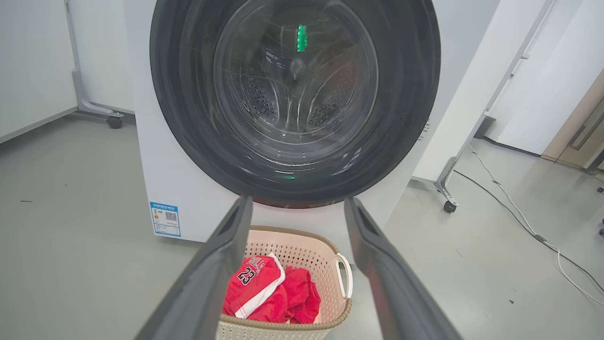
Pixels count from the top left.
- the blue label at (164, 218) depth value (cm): 55.3
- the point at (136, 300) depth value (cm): 45.2
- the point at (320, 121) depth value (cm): 47.0
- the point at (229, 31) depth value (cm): 37.4
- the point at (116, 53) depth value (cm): 86.9
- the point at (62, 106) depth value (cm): 87.5
